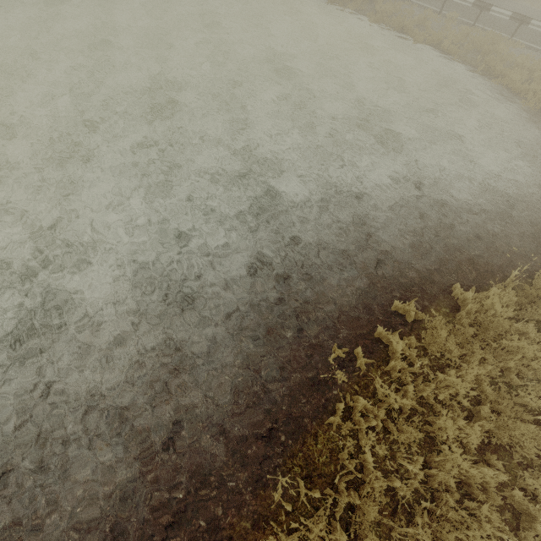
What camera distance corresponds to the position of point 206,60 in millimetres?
11117

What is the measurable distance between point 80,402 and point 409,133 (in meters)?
11.3

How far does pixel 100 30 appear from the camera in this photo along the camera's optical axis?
1192cm

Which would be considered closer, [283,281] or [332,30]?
[283,281]

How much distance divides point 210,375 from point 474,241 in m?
6.80

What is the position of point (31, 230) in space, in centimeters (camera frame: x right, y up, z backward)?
(-527, 89, -596)

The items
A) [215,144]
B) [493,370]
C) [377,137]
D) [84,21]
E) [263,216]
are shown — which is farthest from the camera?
[84,21]

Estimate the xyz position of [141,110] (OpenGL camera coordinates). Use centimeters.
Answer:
(-420, 522, -881)

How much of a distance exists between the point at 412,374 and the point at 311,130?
767 centimetres

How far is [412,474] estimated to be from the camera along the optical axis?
12.6 ft

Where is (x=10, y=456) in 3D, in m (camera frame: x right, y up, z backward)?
(-3.63, -2.60, -3.78)

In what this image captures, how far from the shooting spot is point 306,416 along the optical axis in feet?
14.0

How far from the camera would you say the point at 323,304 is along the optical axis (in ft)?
17.6

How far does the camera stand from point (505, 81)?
449 inches

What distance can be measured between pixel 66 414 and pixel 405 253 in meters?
7.04

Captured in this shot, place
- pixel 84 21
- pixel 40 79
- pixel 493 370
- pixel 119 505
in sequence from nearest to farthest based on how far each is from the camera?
pixel 119 505
pixel 493 370
pixel 40 79
pixel 84 21

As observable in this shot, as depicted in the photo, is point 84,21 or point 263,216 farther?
point 84,21

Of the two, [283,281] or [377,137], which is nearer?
[283,281]

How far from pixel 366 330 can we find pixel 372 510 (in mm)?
2627

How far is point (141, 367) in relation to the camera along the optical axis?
4512mm

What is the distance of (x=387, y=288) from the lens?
18.6 feet

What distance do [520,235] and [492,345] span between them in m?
3.60

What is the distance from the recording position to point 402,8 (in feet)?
49.9
